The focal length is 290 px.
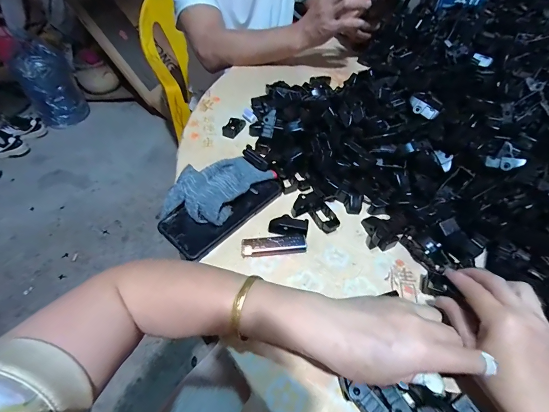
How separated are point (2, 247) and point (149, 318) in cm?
166.7

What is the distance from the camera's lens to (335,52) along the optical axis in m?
0.755

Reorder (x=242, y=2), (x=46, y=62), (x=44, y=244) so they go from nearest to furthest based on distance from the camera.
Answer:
(x=242, y=2) → (x=44, y=244) → (x=46, y=62)

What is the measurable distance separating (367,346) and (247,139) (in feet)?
1.285

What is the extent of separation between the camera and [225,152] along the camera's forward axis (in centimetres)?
49.0

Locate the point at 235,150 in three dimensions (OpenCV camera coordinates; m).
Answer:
(-0.066, -0.094, 0.492)

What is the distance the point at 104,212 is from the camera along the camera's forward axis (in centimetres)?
143.2

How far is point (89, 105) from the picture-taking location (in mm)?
2045

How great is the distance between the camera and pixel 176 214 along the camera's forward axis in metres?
0.386

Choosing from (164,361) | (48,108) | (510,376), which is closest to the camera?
(510,376)

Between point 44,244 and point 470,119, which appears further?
point 44,244

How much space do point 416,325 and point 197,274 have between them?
0.185 metres

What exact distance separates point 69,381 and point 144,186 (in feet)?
4.948

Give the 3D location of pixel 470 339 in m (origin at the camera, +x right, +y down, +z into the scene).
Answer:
(0.178, 0.121, 0.264)

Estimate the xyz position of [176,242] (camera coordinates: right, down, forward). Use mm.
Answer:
(-118, 44, 353)

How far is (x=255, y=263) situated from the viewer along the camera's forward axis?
350mm

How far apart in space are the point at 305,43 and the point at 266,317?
0.600 metres

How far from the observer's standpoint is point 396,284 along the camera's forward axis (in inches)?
13.41

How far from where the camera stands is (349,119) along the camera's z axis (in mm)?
421

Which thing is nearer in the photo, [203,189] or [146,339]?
[203,189]

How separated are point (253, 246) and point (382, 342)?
18.4 cm

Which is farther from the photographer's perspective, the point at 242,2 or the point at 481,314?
the point at 242,2

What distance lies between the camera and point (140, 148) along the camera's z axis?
5.632 feet
